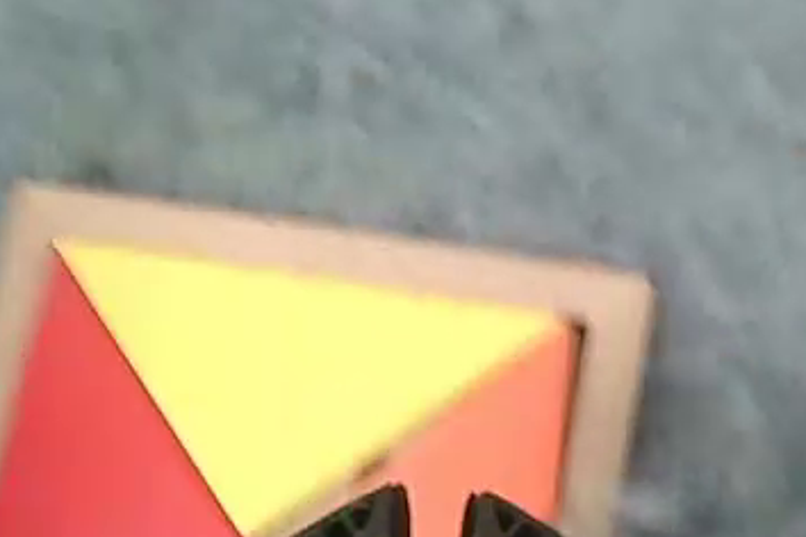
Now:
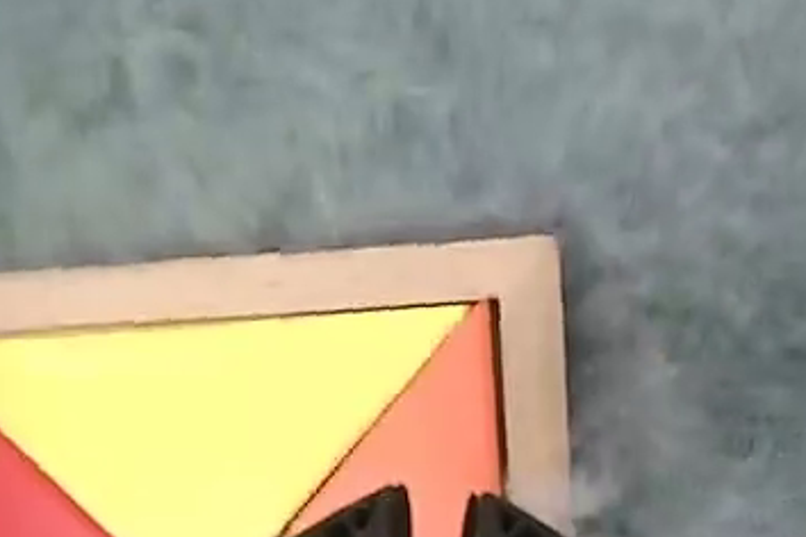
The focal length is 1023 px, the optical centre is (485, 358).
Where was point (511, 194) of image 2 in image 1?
[631, 245]
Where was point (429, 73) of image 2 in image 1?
[581, 130]
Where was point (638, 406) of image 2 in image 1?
[715, 447]
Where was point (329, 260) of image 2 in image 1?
[468, 260]
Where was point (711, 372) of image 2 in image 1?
[786, 429]
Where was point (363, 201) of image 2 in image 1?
[502, 223]
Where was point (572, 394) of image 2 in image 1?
[657, 425]
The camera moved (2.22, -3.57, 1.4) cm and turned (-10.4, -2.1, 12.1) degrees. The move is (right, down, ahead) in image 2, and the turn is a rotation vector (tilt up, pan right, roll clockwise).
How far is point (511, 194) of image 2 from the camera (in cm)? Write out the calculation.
Match in image 1: (631, 245)
Lens distortion: small
Corrected for the turn = (631, 245) rotated by (10.4, 2.1, -12.1) degrees = (628, 17)
Parallax in y = 17 - 194 = -177 px
Pixels from centre = 17 - 358 = -341 px
Depth = (focal length × move down - pixels from centre × move ahead) / parallax = (1023 × (-3.57) - (-341) × 1.4) / (-177) = (-3652.11 - (-477.4)) / (-177) = -3174.71 / (-177) = 17.9 cm
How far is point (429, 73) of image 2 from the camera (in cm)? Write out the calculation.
Match in image 1: (581, 130)
Lens distortion: small
Corrected for the turn = (581, 130) rotated by (10.4, 2.1, -12.1) degrees = (552, -96)
Parallax in y = -96 - 73 = -169 px
Pixels from centre = -96 - 358 = -454 px
Depth = (focal length × move down - pixels from centre × move ahead) / parallax = (1023 × (-3.57) - (-454) × 1.4) / (-169) = (-3652.11 - (-635.6)) / (-169) = -3016.51 / (-169) = 17.8 cm
